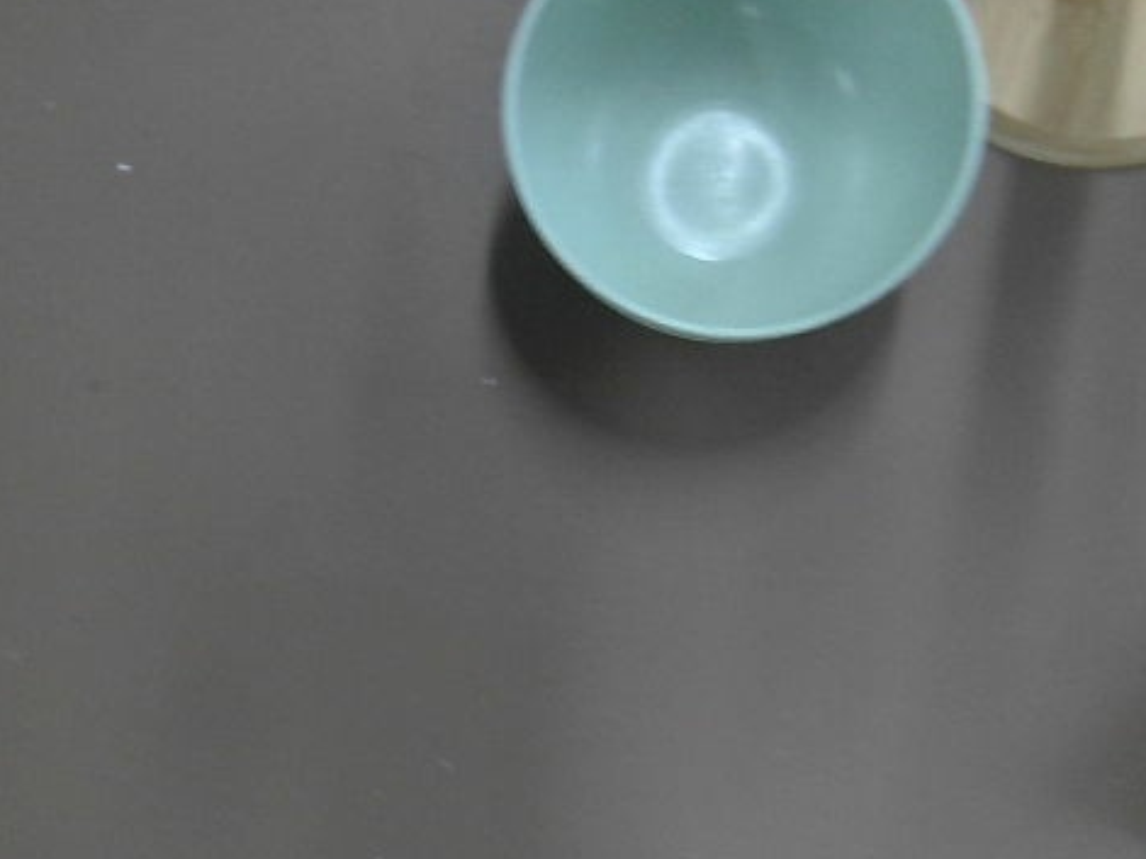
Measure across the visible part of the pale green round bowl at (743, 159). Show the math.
Real span ≈ 13.0 cm
Edge pixels: (509, 164), (979, 164)
Span in pixels = 979 − 509 = 470 px
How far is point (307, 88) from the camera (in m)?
0.38
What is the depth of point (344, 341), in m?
0.37
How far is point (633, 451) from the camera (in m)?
0.37
